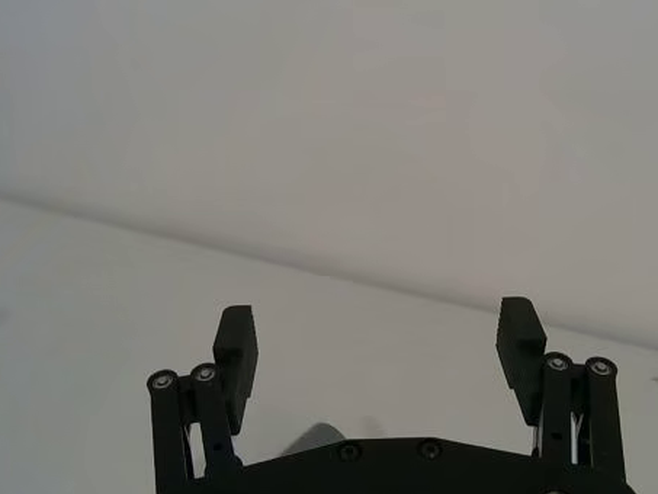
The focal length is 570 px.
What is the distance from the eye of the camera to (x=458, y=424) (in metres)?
0.34

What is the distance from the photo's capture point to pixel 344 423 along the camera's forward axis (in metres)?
0.34

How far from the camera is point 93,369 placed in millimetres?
368

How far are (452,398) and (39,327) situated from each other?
0.28m

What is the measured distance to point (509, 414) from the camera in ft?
1.16

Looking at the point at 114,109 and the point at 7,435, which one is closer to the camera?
the point at 7,435

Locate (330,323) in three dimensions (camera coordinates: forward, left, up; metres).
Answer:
(0.420, -0.001, -0.056)

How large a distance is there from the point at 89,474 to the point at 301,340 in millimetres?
154

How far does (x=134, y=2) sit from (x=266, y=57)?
4.25 inches

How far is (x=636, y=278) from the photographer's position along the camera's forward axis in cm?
39.7

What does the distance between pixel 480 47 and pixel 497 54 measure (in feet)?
0.04

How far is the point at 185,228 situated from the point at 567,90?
1.034ft

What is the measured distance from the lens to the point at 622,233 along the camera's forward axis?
1.260 feet

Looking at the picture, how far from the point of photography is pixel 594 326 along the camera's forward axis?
0.42 metres

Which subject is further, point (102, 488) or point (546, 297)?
point (546, 297)

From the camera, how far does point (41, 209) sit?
0.52 m

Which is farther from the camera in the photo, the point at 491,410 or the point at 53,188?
the point at 53,188

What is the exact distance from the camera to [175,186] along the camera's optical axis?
47.0cm

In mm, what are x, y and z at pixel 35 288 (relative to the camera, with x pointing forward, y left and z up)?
(431, 217, -31)

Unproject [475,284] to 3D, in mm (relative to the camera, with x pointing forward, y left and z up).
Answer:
(437, -114, -29)

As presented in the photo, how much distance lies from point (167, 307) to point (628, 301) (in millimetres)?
337
